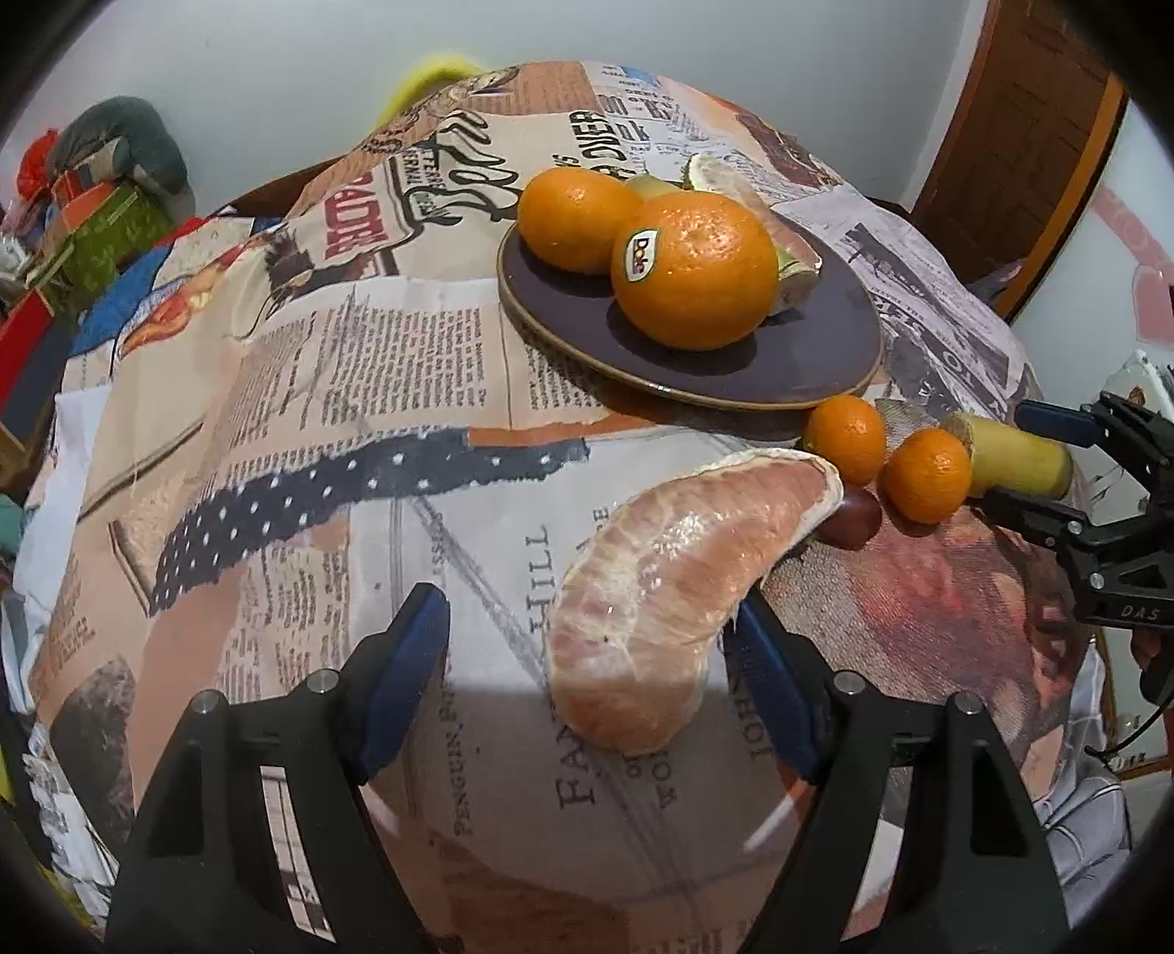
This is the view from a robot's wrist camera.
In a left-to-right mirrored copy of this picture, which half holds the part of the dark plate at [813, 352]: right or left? left
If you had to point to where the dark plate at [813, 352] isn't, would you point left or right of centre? left
